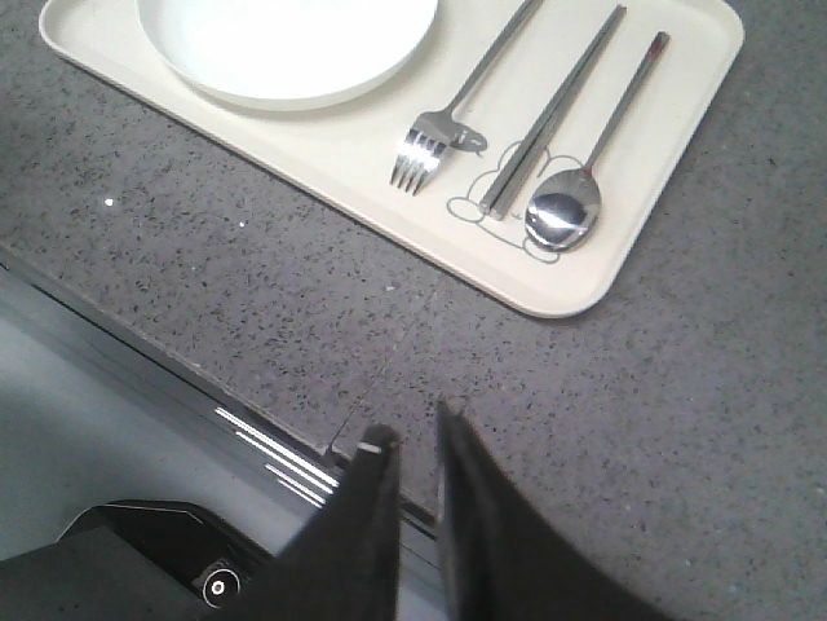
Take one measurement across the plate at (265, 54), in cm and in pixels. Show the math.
True size ≈ 14.6 cm
Opposite edges: (160, 54), (410, 54)
Size in pixels = 410 - 160 = 250 px
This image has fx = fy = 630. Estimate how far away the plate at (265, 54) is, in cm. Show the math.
Depth = focal length × true size / size in pixels = 630 × 14.6 / 250 = 36.8 cm
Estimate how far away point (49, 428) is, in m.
1.015
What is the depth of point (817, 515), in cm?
28.5
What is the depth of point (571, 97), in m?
0.385
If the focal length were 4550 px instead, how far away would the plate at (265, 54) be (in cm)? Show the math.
Depth = focal length × true size / size in pixels = 4550 × 14.6 / 250 = 265.7 cm
